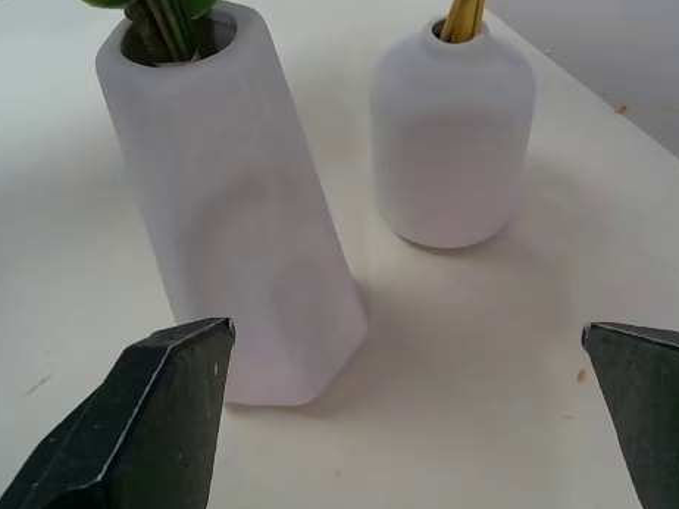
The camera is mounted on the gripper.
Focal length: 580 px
width across the shorter rounded vase ... 0.067 m
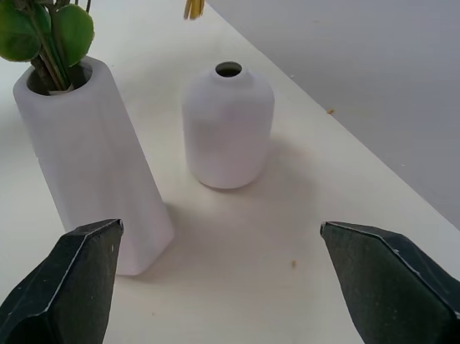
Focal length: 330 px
width across the shorter vase at <227, 122> ... 0.068 m
